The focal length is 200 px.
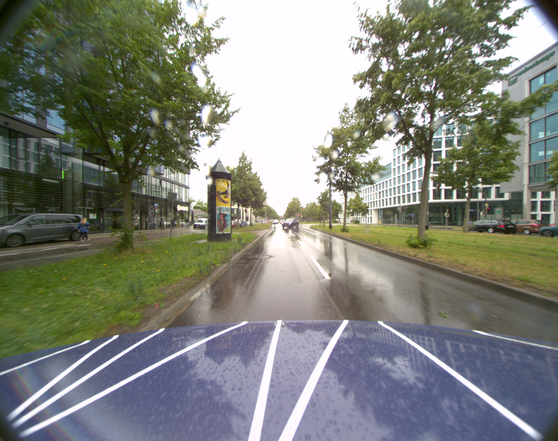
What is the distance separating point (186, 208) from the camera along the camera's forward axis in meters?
38.1

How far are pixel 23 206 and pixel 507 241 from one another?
3399cm

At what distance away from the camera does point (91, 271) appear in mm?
5893

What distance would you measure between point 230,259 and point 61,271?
4779 mm

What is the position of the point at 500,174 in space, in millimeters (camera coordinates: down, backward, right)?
(-3839, -15489, 17420)

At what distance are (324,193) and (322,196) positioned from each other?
67cm

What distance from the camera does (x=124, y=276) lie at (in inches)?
209

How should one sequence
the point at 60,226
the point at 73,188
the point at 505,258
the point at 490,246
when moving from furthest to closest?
the point at 73,188 > the point at 60,226 > the point at 490,246 > the point at 505,258

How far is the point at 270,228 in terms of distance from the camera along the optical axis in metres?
32.0

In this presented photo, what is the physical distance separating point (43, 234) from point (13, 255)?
3.35 metres

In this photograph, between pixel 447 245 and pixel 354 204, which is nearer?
pixel 447 245

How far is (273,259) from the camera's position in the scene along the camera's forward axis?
26.4ft

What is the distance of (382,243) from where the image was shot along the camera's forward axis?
34.0 ft

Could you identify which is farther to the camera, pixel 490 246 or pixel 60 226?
pixel 60 226

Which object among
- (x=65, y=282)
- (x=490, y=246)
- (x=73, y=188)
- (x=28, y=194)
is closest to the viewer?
(x=65, y=282)

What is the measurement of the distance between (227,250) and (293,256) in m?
3.21

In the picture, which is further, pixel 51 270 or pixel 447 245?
pixel 447 245

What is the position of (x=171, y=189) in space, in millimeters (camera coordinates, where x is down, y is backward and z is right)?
(-5913, -34753, -19221)

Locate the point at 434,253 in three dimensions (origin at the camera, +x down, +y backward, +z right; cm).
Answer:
(118, -746, 587)

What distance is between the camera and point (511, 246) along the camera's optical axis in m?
9.66

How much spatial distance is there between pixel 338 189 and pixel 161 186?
109 feet

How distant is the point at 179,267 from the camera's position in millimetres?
5691

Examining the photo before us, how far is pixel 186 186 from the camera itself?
127 feet
